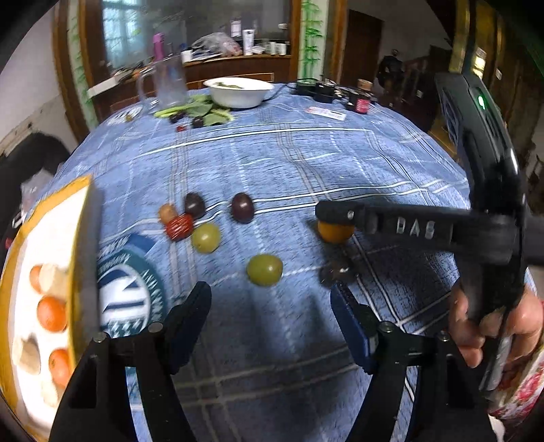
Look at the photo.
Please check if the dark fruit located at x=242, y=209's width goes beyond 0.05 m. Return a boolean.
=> False
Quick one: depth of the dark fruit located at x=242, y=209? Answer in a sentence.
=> The camera sees the dark fruit located at x=242, y=209 at a depth of 18.4 cm.
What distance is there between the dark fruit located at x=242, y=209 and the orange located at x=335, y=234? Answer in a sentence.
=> A straight line from the dark fruit located at x=242, y=209 to the orange located at x=335, y=234 would be 8.3 cm long.
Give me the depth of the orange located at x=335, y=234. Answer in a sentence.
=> The distance from the camera to the orange located at x=335, y=234 is 16.5 cm.
